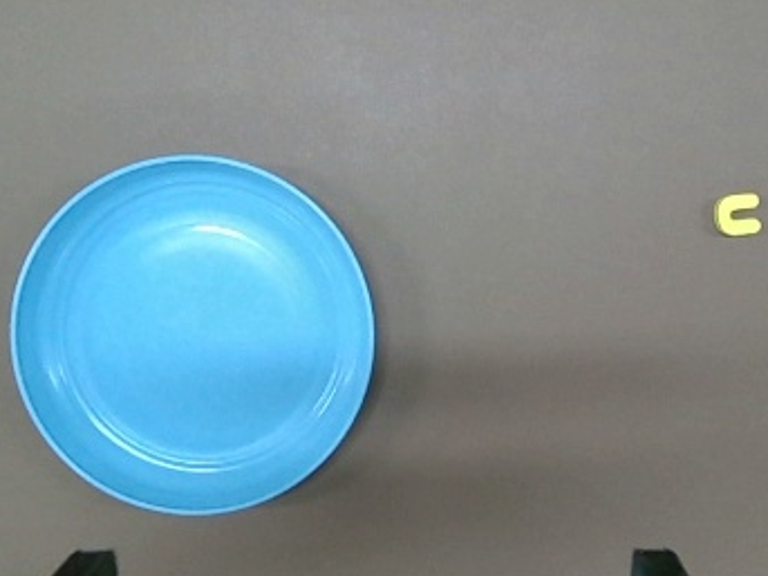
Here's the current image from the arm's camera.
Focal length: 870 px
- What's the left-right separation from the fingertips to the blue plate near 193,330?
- 13cm to the left
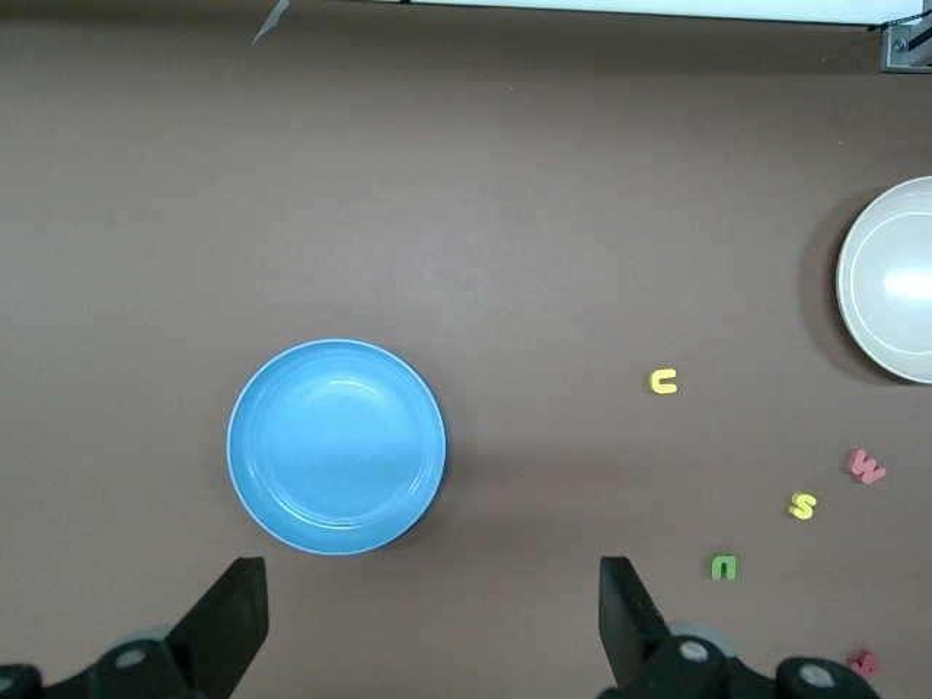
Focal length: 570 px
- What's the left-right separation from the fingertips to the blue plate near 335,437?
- 12cm to the left
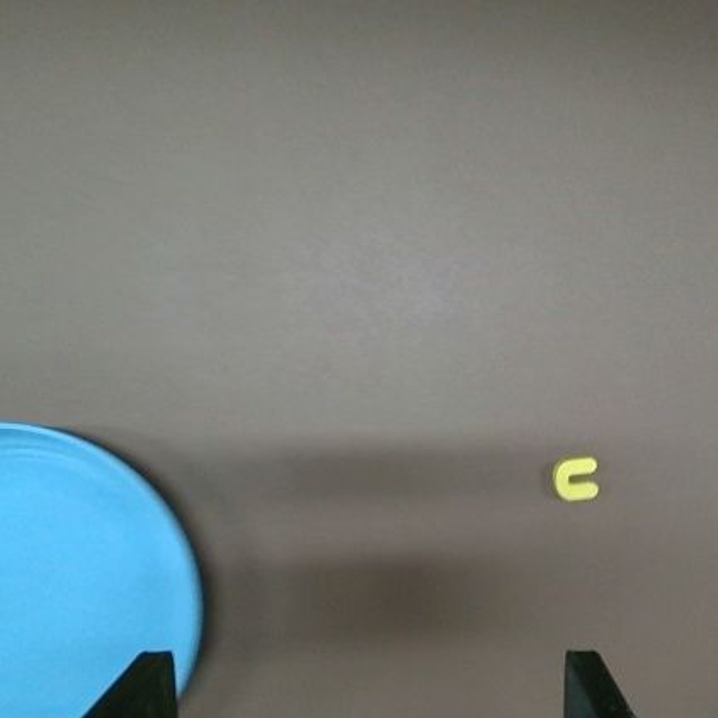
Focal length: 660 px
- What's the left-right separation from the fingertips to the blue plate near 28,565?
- 20cm to the left
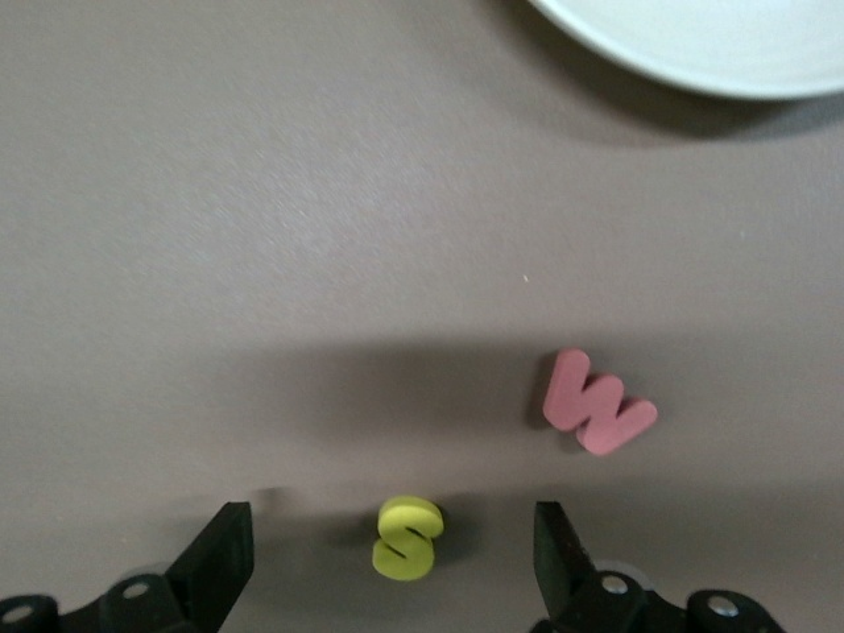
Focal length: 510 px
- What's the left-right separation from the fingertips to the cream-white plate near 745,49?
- 10cm to the right
